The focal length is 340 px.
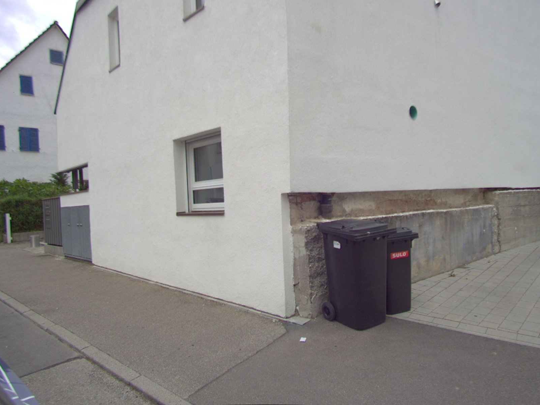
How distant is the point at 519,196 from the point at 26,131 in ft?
72.8

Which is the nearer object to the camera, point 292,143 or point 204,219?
point 292,143

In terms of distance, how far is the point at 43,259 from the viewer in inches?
351

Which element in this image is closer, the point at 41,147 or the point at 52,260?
the point at 52,260

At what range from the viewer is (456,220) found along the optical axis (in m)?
5.38

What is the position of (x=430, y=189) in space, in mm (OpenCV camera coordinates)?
(2557, -196, 5374)

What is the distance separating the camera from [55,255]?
938 centimetres

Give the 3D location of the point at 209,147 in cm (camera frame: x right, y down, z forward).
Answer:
(-105, -92, 579)

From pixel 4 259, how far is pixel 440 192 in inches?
433

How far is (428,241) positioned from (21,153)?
20976 millimetres

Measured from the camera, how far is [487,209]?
589 cm

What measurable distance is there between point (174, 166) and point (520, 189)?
6515 mm

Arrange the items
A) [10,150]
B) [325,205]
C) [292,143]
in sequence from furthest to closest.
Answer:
[10,150]
[325,205]
[292,143]

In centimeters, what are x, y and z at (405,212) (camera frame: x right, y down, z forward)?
(187, 14, 465)

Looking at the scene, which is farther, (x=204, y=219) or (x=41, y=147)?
(x=41, y=147)

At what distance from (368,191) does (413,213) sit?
2.52 feet

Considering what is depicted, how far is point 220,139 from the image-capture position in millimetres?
4844

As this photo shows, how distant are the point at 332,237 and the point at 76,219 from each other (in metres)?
6.93

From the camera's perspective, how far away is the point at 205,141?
506 centimetres

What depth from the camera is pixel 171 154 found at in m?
5.18

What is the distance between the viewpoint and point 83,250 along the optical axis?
774cm

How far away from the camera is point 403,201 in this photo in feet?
16.5

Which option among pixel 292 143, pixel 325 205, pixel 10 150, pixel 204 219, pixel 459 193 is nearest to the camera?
pixel 292 143
